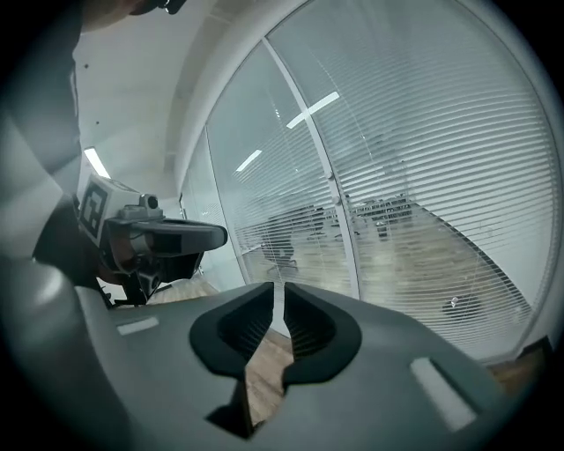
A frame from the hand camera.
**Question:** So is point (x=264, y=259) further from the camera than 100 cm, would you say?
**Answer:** No.

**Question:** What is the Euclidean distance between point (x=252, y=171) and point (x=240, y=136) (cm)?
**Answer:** Roughly 28.0 cm.

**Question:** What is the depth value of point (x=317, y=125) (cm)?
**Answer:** Roughly 45.4 cm.

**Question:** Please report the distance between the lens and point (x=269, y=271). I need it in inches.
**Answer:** Roughly 31.4 in.

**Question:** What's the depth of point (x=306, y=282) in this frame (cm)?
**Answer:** Roughly 63.1 cm.

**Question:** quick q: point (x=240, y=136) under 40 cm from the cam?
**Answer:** No.

